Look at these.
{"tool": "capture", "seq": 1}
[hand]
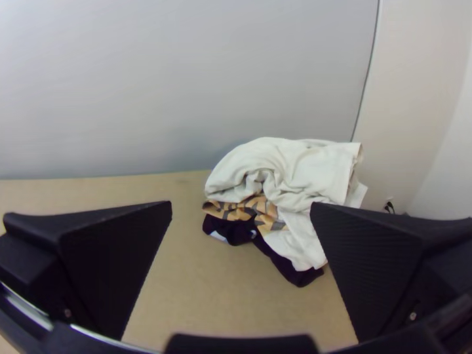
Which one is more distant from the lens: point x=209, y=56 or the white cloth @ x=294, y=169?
point x=209, y=56
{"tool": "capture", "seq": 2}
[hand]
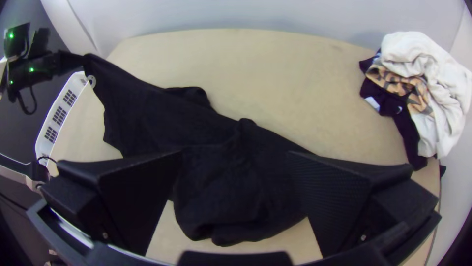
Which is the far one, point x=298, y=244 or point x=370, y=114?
point x=370, y=114
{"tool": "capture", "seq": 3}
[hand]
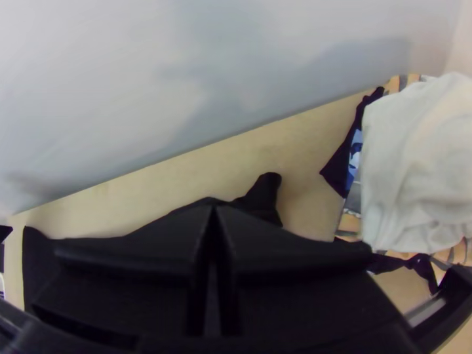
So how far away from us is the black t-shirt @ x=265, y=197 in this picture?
about 10 inches
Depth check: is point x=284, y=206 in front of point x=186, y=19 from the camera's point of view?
no
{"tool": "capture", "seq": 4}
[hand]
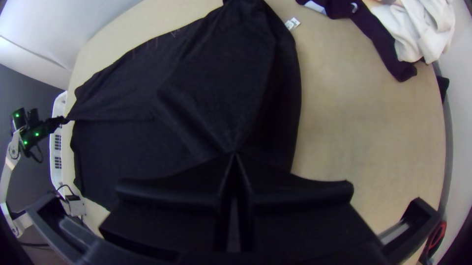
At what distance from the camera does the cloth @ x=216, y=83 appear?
about 9 inches
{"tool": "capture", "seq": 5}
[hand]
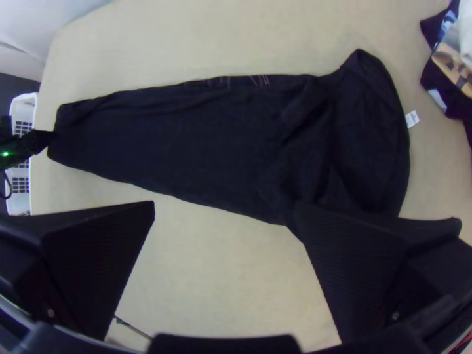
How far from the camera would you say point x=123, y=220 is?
about 3 inches
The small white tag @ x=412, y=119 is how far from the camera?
about 9 inches
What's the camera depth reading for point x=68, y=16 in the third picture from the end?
about 6 inches
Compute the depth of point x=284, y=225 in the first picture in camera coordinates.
about 13 inches
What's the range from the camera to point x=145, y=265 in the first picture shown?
about 3 inches
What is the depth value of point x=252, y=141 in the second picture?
about 10 inches
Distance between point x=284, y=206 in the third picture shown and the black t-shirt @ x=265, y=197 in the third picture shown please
about 1 inch
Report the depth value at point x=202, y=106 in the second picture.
about 12 inches
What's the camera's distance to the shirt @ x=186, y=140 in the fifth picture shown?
about 12 inches
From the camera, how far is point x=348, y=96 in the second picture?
about 11 inches
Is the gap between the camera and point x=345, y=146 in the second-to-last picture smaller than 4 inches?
no
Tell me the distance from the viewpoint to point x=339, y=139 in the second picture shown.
about 10 inches
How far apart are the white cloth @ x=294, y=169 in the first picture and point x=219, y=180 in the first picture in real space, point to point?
about 5 inches
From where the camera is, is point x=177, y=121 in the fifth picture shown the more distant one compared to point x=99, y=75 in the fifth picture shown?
no
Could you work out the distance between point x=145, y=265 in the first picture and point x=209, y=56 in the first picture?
about 20 inches
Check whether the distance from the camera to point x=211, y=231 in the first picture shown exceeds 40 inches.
no
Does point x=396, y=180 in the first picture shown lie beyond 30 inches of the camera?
yes
